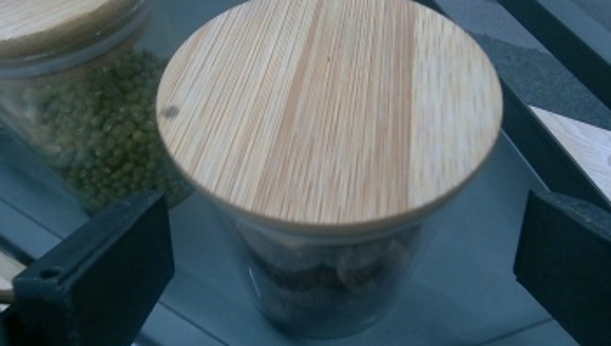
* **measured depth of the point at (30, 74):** 3.7 in
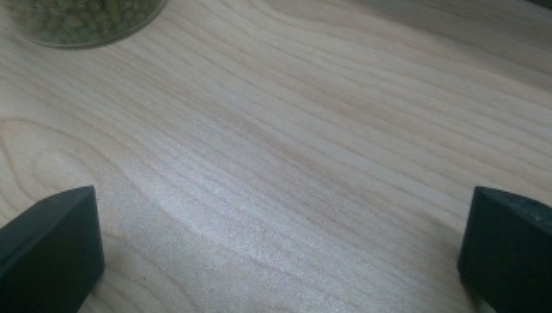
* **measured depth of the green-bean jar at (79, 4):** 4.0 in
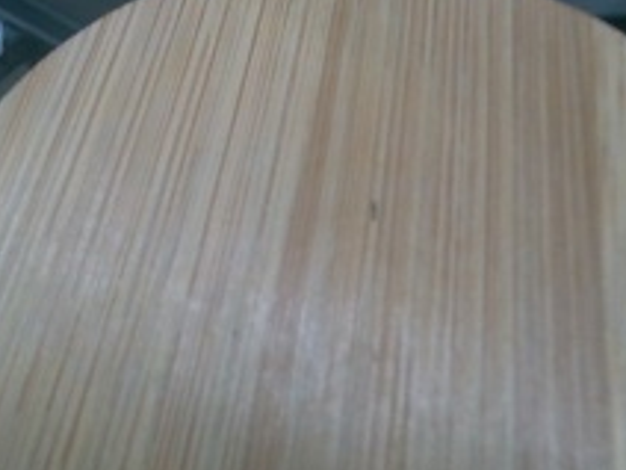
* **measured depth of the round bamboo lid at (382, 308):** 2.3 in
